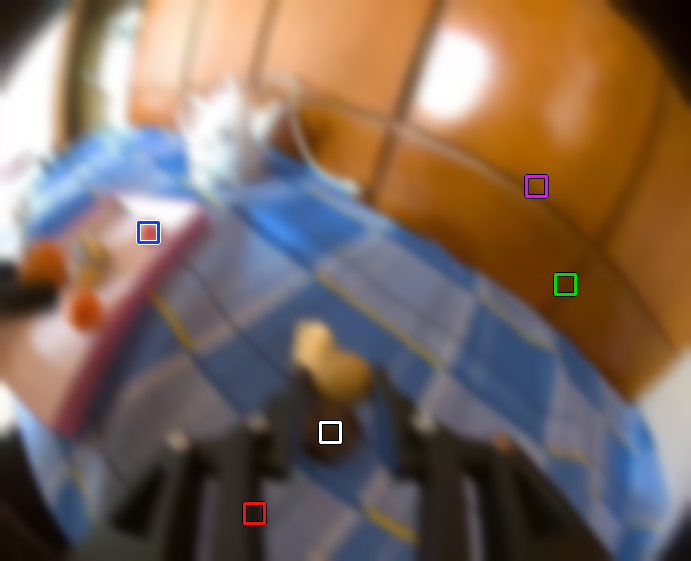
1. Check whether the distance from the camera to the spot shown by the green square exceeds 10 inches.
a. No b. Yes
b. Yes
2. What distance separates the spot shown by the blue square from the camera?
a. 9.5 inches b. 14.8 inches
a. 9.5 inches
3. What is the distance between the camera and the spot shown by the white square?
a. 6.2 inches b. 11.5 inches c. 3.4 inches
a. 6.2 inches
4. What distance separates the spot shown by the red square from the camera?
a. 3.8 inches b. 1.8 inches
b. 1.8 inches
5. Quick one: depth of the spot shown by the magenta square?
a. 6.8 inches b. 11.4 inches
b. 11.4 inches
